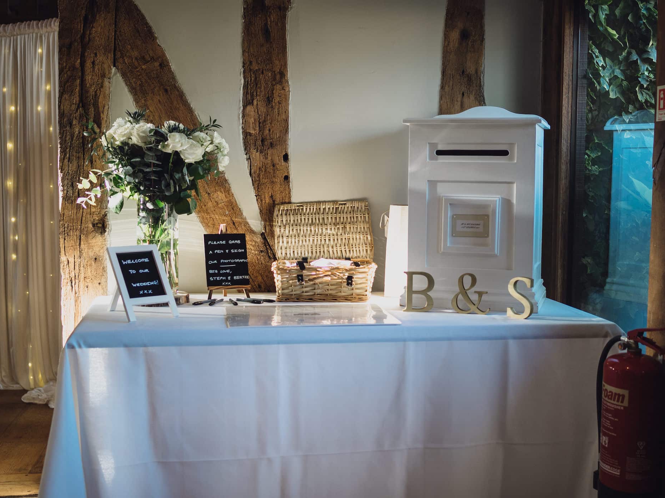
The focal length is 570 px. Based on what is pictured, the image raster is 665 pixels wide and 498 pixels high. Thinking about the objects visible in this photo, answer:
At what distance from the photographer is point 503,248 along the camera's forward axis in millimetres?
1932

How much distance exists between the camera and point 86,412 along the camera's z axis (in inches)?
63.5

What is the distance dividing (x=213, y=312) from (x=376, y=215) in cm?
85

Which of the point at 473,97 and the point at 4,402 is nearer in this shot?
the point at 473,97

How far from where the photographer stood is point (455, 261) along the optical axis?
6.43ft

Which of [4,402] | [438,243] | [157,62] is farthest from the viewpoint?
[4,402]

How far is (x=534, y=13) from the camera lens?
7.90 feet

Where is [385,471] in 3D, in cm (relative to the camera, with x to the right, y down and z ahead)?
(16, 68, 174)

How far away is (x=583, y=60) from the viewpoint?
220cm

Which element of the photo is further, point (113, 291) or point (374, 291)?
point (374, 291)

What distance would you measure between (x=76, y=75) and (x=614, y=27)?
2021mm

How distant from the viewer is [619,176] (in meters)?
1.94

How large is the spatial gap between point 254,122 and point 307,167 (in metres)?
0.28

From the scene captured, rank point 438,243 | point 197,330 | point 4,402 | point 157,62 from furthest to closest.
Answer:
point 4,402, point 157,62, point 438,243, point 197,330

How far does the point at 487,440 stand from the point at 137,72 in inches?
74.5

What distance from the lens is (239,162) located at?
7.82 feet

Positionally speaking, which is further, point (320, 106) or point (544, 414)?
point (320, 106)

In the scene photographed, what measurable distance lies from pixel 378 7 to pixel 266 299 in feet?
4.23

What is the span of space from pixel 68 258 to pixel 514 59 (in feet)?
6.61

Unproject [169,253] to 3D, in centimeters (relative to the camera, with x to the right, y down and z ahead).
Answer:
(-58, 2, 207)

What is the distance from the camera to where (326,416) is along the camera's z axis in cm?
171

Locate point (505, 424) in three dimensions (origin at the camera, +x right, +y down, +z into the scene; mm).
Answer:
(533, 541, 1760)

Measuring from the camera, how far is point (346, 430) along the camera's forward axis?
1.71 meters
